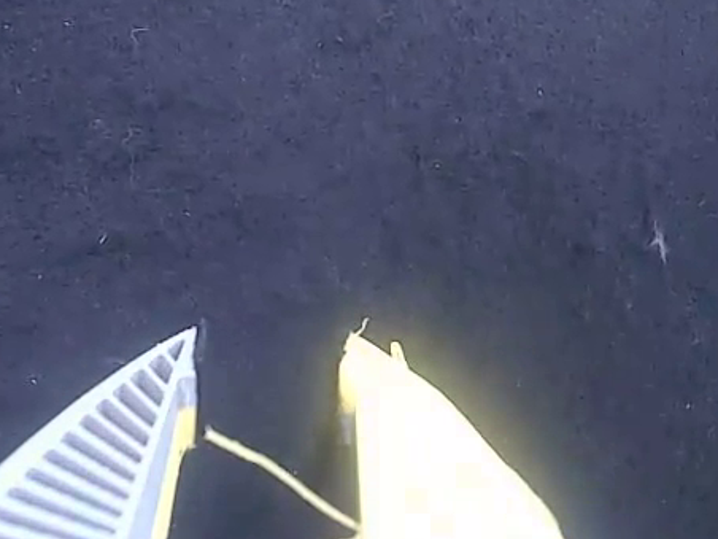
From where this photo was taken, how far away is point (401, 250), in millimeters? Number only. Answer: 228
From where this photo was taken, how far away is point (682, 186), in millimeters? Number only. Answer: 278
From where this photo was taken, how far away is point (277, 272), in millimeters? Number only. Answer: 210
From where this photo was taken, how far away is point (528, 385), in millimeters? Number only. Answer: 238
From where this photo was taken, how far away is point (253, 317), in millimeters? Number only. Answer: 205
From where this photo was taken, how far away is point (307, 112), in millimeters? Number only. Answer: 222
